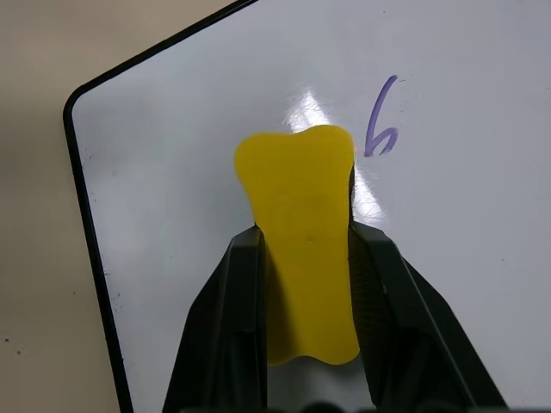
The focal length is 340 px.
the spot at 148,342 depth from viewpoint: 11.5 centimeters.
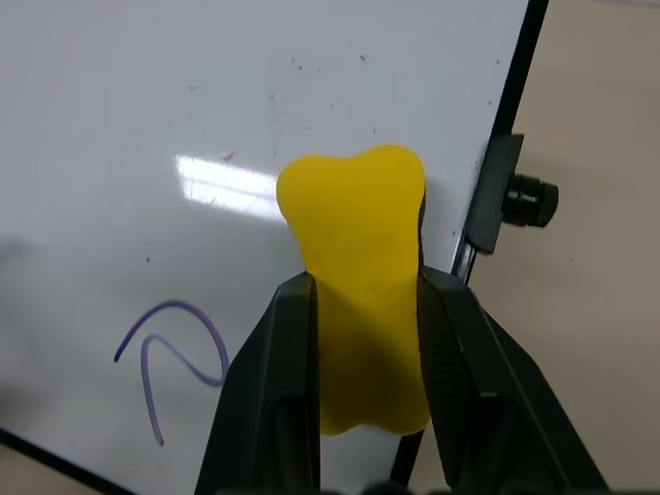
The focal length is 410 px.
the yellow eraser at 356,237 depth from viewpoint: 9.6 centimeters.
